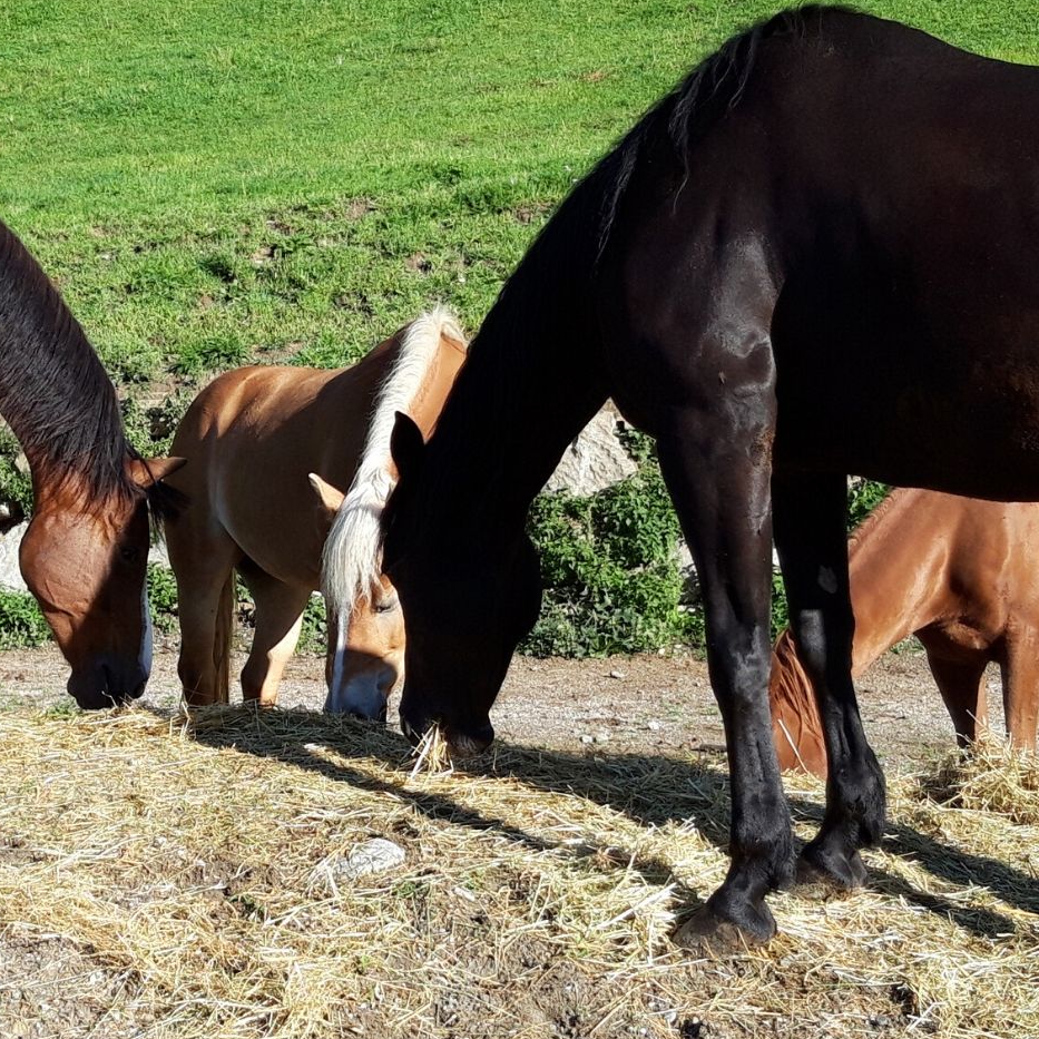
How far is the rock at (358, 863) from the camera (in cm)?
470.7
